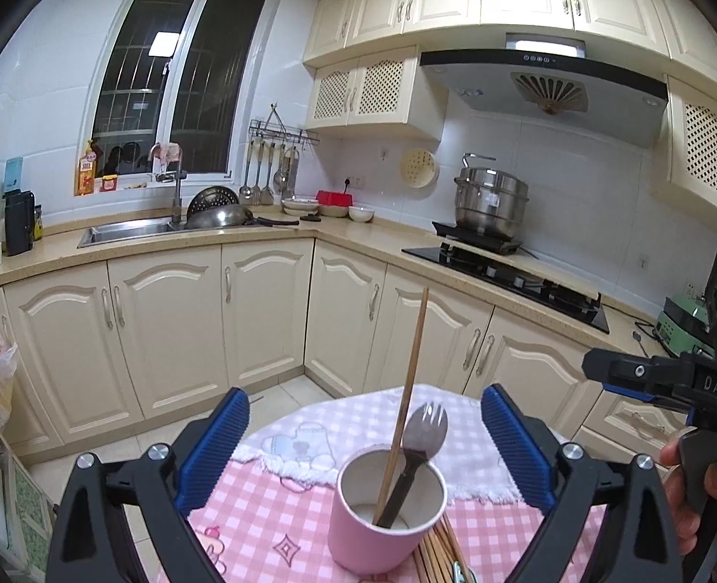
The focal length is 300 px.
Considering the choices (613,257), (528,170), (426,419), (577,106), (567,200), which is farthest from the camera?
(528,170)

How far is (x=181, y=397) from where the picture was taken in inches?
40.03

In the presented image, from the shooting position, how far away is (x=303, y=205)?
1.59 meters

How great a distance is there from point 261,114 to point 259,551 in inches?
70.36

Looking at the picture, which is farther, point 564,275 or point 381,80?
point 381,80

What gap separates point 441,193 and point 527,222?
473 millimetres

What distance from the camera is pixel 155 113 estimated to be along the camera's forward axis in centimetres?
103.6

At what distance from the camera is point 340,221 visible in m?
1.59

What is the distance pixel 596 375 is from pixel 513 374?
748 mm

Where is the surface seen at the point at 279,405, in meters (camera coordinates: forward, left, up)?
(1.293, 0.374, -0.532)

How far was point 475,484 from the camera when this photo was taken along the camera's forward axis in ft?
0.91

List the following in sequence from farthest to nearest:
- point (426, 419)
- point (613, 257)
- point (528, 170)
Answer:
point (528, 170)
point (613, 257)
point (426, 419)

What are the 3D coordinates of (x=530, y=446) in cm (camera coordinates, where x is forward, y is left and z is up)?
(6.9, -5.1, -4.6)

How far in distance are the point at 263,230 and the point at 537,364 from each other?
1055 mm

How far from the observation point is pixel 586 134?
34.20 inches

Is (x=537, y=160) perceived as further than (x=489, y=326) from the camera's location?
Yes

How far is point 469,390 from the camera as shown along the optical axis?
2.861ft

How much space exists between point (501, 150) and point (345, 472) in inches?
56.85

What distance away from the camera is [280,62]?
4.292 ft

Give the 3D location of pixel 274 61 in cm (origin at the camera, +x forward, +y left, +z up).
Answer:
(128.1, 49.1, 133.4)

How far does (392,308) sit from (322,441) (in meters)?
0.75

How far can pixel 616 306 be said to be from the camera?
35.47 inches

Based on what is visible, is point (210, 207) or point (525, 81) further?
point (210, 207)
